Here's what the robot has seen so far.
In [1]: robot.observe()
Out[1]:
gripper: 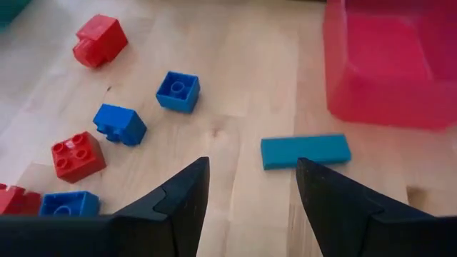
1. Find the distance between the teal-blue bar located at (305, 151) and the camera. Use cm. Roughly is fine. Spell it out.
Nineteen centimetres
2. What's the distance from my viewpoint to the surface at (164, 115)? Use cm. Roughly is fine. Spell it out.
Twenty-three centimetres
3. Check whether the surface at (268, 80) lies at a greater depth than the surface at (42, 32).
No
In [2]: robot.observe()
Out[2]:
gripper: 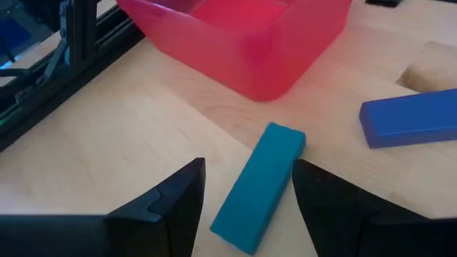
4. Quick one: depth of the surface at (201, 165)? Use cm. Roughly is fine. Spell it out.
Ten centimetres
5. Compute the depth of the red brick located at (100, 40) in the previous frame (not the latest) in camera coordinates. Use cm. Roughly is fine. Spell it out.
Twenty-five centimetres
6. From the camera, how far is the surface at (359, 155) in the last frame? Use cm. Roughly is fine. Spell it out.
Thirteen centimetres
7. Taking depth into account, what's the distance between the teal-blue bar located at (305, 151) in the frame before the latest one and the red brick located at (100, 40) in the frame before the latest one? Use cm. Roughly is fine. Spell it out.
Twenty-four centimetres
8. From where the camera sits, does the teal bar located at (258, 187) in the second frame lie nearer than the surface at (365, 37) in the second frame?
Yes
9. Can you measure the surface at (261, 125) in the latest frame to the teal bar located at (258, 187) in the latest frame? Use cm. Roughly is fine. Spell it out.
Five centimetres
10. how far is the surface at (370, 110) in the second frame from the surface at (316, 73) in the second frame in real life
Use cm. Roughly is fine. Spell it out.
Six centimetres
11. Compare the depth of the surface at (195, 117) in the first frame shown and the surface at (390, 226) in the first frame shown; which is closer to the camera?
The surface at (390, 226) in the first frame shown
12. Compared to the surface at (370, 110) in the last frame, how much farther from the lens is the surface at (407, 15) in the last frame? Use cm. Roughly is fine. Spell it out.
Five centimetres
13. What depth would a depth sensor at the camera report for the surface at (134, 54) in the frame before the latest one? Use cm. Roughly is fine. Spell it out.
Twenty-eight centimetres
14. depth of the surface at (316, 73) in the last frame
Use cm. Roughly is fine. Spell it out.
Seventeen centimetres
